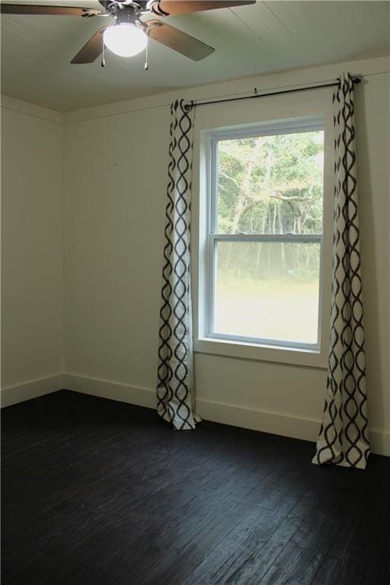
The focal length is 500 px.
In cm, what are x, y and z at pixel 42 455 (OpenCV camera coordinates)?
(-100, 106, 325)

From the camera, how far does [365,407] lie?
10.4 ft

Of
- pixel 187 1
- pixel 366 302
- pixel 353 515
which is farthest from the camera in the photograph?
pixel 366 302

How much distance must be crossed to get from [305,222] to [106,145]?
6.35ft

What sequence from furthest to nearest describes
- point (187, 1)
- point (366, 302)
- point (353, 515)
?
point (366, 302) > point (353, 515) > point (187, 1)

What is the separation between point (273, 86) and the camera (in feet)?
11.5

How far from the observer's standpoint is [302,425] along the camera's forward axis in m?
3.51

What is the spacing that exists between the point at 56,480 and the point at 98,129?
9.71ft

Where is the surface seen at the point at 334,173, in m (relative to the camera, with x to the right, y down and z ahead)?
(0.93, -0.79, 3.31)

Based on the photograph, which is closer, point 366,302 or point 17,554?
point 17,554

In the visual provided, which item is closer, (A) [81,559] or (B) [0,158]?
(A) [81,559]

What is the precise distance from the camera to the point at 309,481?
2.92 m

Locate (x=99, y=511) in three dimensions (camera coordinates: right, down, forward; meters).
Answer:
(-0.50, 1.13, 2.57)

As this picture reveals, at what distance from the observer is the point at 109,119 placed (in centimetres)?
432

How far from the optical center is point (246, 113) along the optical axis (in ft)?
11.8

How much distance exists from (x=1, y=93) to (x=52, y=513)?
321 cm

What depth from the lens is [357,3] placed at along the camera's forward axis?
246cm

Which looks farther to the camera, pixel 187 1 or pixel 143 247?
pixel 143 247

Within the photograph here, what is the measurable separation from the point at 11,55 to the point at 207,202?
1.68 metres

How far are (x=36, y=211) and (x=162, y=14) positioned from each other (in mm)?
2591

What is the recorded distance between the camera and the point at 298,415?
11.6 feet

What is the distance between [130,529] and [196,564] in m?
0.41

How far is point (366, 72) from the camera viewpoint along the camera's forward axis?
10.4 ft
